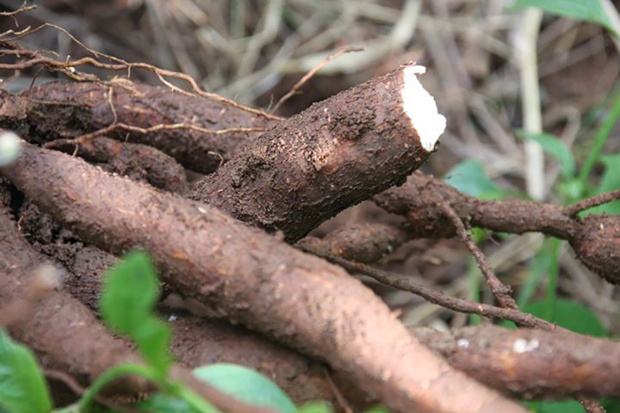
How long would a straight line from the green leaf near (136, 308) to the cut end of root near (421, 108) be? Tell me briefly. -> Roughly 21.3 cm in a straight line.
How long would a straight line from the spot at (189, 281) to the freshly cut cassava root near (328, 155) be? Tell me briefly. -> Roughly 11.2 cm in a straight line.
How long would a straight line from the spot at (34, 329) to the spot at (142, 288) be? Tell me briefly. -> Roughly 12.3 cm in a straight line.
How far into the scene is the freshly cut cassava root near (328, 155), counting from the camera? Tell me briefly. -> 57.2 cm, roughly.
